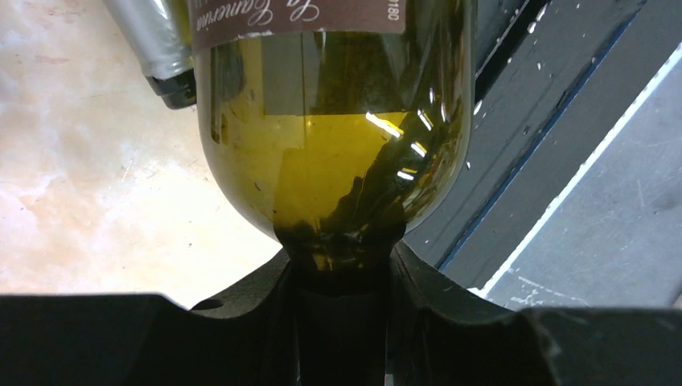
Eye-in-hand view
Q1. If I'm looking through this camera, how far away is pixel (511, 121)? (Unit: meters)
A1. about 0.24 m

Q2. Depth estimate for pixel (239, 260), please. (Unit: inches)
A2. about 9 in

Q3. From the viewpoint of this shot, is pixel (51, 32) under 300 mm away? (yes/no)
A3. yes

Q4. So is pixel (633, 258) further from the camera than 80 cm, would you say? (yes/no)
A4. no

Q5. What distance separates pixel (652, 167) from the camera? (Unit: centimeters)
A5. about 30 cm

